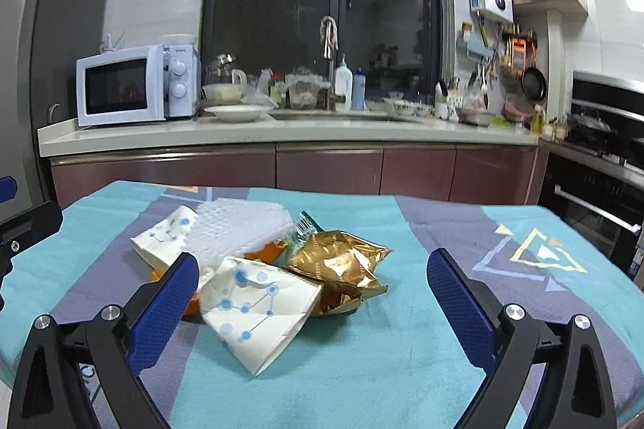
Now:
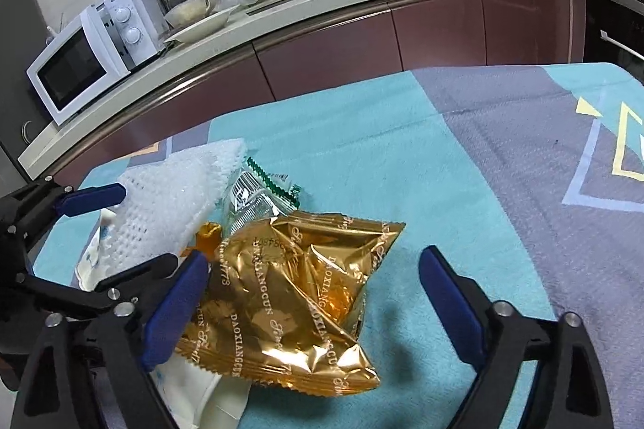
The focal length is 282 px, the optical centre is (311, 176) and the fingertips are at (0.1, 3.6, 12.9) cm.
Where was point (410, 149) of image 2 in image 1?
[387, 235]
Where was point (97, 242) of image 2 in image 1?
[176, 232]
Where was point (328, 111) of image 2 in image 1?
[337, 207]
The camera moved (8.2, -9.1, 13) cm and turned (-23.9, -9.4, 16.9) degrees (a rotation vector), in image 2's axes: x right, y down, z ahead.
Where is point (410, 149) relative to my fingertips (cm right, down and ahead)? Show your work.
Match in image 1: (387, 235)
Lens distortion: small
Corrected for the turn = (387, 235) rotated by (23.9, 9.4, -16.9) degrees = (438, 83)
Shift in y = 83 − 149 = -66 px
Pixels from centre = 83 − 176 = -93 px
Depth = (focal length × move down − pixels from centre × move ahead) / shift = (282 × (-9.1) − (-93) × 13) / (-66) = (-2566.2 − (-1209)) / (-66) = -1357.2 / (-66) = 20.6 cm
Right of the camera ≈ 7.6 cm
Down from the camera ≈ -2.1 cm
Offset = (right, down, depth) − fingertips = (7.6, -2.1, 20.6) − (0.1, 3.6, 12.9) = (7.5, -5.7, 7.7) cm
Between the fingers? no
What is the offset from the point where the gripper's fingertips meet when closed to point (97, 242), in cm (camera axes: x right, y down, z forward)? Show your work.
Match in image 1: (176, 232)
Lens distortion: too large to triangulate
Depth ≈ 20.1 cm
Right of the camera ≈ -19.9 cm
Down from the camera ≈ 6.1 cm
Offset = (right, down, depth) − fingertips = (-19.9, 6.1, 20.1) − (0.1, 3.6, 12.9) = (-20.0, 2.5, 7.2) cm
Between the fingers? no
